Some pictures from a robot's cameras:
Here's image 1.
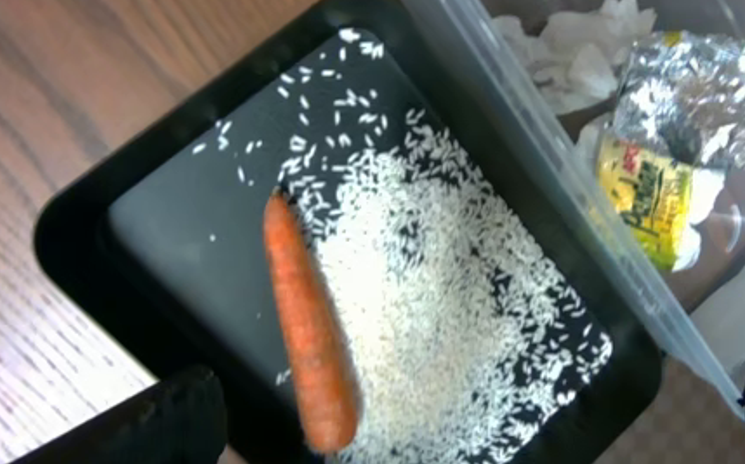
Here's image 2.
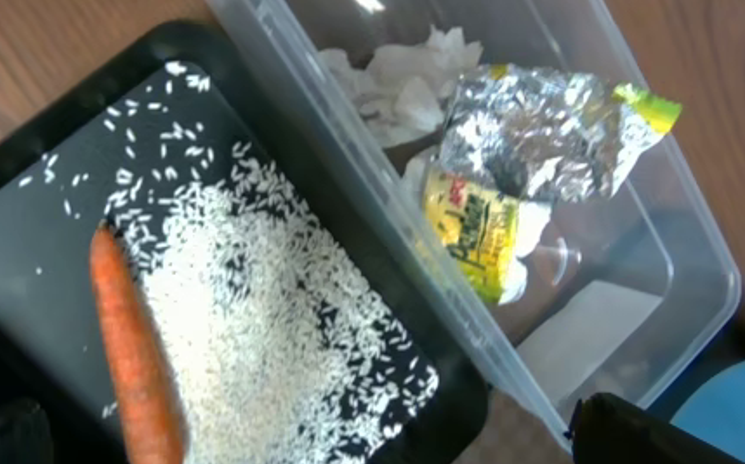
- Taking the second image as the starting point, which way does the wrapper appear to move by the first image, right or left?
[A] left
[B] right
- B
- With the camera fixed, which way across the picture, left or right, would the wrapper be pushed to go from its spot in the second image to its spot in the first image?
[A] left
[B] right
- B
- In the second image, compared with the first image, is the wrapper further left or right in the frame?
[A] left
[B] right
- A
